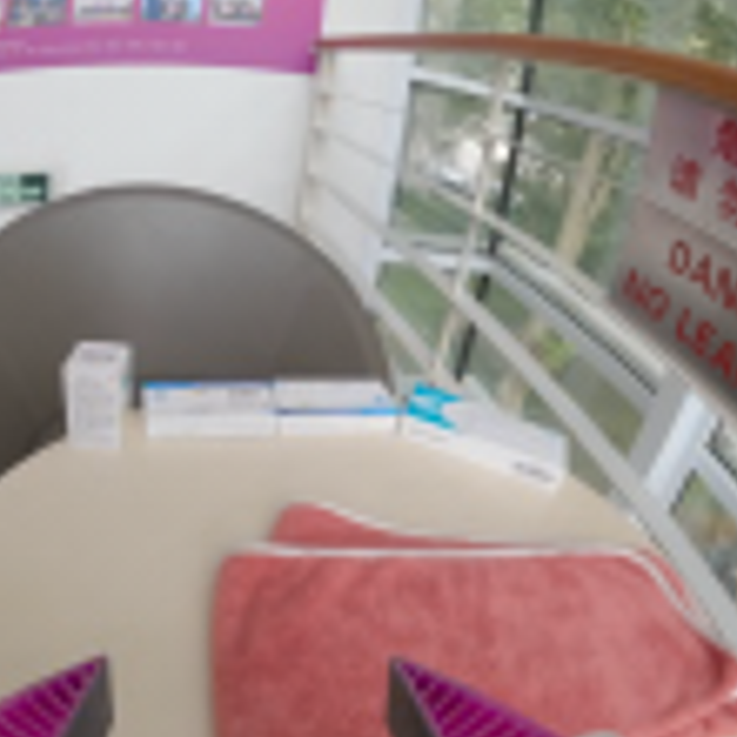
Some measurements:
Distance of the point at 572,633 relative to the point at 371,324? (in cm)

79.7 centimetres.

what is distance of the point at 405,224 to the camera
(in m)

2.615 metres.

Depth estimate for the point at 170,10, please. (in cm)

171.9 centimetres.

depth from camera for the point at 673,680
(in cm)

30.6 centimetres.

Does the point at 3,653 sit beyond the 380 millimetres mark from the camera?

No.

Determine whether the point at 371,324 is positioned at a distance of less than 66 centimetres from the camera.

No.

